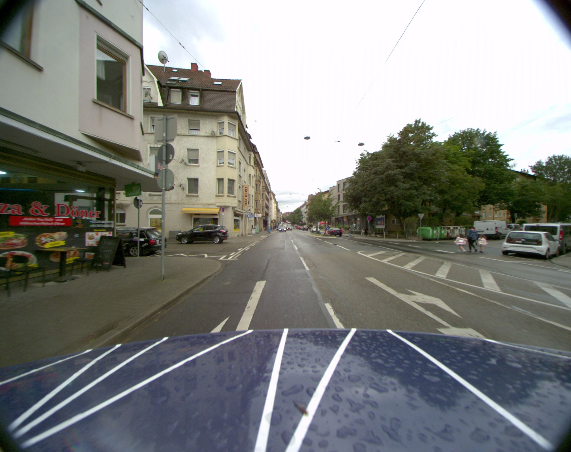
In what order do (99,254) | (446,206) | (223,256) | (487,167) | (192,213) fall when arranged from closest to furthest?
(99,254) → (223,256) → (192,213) → (446,206) → (487,167)

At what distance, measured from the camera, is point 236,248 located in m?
14.6

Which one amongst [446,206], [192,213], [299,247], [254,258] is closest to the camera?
[254,258]

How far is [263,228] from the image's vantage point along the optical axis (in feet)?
170

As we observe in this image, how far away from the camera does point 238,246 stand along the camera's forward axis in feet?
53.1

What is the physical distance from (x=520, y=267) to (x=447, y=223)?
45.3 metres

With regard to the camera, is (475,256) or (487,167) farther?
(487,167)

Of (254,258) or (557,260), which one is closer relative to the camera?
(254,258)

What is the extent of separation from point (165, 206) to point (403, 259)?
875 inches

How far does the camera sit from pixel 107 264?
5.89 m

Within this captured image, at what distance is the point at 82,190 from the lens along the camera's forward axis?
6258 mm

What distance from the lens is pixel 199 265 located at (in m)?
8.59

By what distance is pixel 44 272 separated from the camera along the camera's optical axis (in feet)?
15.8

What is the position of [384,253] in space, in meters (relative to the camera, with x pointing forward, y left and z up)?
(12.31, -6.01, -1.54)

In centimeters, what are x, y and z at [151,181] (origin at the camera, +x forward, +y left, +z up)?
(664, 449, 153)

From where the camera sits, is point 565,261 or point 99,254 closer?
point 99,254

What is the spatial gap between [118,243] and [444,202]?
33457 millimetres

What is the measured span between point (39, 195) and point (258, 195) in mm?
33572

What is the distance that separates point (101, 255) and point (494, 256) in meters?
19.3

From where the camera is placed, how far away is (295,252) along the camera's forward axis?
12.4 meters

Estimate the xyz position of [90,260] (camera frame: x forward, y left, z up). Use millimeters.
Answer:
(5934, 5809, -949)

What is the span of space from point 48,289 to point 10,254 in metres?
1.03

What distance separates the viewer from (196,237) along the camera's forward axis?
17532mm
